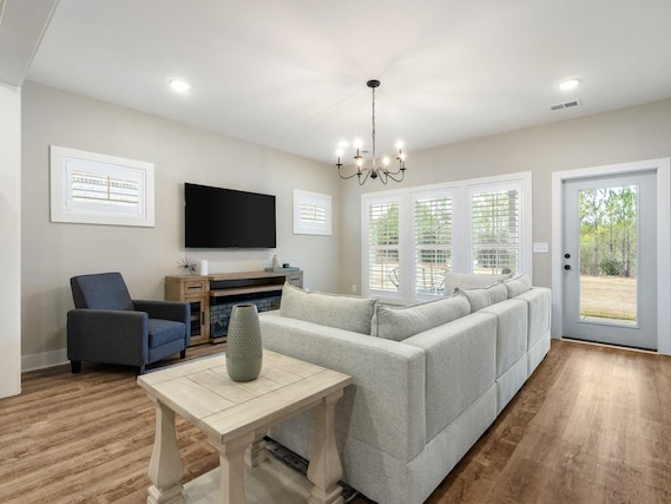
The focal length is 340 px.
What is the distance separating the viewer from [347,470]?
160 cm

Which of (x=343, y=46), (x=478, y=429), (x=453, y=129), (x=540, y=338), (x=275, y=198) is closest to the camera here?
(x=478, y=429)

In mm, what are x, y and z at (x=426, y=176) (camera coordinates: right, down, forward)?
(1465, -1217, 5508)

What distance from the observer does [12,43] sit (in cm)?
222

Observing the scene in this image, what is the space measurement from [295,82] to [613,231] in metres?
3.96

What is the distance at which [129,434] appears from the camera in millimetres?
2138

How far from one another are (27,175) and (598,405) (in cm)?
521

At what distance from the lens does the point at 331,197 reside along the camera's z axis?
647 centimetres

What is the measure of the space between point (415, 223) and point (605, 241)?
2.52 m

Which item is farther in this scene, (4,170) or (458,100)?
(458,100)

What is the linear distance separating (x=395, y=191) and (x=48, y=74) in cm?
458

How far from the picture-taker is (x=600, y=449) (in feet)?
6.36

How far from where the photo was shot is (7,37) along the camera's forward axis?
2153 millimetres

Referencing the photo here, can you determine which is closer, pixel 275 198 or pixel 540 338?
pixel 540 338

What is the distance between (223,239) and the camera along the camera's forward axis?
4701mm

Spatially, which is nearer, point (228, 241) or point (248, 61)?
point (248, 61)

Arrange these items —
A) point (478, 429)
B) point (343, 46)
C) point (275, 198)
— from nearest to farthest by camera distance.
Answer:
point (478, 429) → point (343, 46) → point (275, 198)

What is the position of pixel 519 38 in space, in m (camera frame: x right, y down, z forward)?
(1.38, -1.60, 2.56)

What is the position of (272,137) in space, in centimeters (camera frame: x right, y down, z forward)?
(-88, -162, 489)

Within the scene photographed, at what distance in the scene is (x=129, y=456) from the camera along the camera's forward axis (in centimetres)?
193

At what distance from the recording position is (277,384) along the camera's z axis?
1.44 m

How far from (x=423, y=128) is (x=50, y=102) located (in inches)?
161

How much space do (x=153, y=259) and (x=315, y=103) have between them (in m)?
2.59
